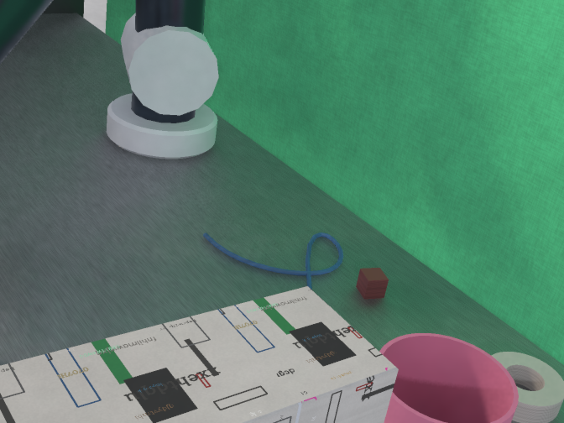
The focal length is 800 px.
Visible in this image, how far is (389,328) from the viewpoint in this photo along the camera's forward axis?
0.704m

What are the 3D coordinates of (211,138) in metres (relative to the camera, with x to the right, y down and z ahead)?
(-0.085, -0.088, 0.966)

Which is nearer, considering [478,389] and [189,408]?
[189,408]

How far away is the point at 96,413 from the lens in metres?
0.271

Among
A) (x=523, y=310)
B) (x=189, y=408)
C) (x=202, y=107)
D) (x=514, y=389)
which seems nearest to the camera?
(x=189, y=408)

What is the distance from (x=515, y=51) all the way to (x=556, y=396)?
326mm

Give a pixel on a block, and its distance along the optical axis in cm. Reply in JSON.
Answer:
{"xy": [372, 283], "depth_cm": 73.2}

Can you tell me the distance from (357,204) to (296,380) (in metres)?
0.689

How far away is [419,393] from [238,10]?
71.2 centimetres

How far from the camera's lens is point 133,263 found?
2.410ft

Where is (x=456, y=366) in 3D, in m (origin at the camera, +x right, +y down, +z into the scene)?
(0.117, 0.103, 0.530)

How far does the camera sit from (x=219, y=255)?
2.523ft

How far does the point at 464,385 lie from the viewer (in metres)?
0.532

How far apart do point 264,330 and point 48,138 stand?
68.0cm

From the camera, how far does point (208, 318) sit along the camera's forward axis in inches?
12.84

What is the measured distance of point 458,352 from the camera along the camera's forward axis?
526mm

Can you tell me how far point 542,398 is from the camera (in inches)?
24.31

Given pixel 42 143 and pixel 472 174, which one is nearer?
pixel 472 174
